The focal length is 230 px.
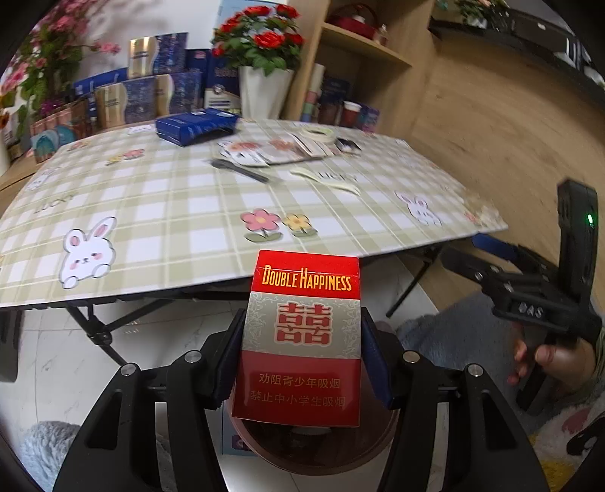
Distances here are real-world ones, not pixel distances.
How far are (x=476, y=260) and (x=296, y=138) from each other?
1.170 ft

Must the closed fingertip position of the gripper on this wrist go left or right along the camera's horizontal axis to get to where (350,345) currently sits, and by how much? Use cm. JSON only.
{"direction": "right", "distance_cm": 2.3}

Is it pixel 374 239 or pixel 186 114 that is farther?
pixel 186 114

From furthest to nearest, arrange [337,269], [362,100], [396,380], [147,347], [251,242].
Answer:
[362,100] → [147,347] → [251,242] → [337,269] → [396,380]

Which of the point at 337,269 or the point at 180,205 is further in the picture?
the point at 180,205

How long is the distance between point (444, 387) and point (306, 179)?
0.327 meters

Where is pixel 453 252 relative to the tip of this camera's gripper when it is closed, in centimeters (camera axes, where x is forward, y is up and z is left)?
(2.5, 3.4, -12.0)

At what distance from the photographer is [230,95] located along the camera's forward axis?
0.742 meters

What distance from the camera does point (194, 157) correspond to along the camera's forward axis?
338 mm

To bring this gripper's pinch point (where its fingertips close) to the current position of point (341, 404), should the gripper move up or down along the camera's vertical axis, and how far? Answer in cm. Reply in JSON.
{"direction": "down", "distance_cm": 3.0}

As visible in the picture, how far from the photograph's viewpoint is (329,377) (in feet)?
0.294

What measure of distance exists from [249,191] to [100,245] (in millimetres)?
196

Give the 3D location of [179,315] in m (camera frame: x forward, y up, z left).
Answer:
(0.638, -0.198, 0.378)

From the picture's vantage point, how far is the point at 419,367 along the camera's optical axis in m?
0.066

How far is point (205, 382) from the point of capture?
6.4 centimetres

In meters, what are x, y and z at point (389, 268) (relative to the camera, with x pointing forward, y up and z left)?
(0.998, -0.075, -0.398)

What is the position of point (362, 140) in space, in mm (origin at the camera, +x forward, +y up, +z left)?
(645, 345, -190)

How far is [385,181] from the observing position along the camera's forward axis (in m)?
0.425

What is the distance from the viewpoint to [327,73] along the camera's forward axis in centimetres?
85.4

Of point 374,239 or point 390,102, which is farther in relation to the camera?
point 390,102

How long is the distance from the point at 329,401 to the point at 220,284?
135 mm

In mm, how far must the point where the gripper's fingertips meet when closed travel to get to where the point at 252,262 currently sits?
90

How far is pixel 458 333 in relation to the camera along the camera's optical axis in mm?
292

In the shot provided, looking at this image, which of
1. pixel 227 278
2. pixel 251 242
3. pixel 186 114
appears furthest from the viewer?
pixel 186 114

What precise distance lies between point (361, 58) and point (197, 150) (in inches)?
39.80

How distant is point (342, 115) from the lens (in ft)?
2.553

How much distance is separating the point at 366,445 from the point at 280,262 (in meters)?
0.319
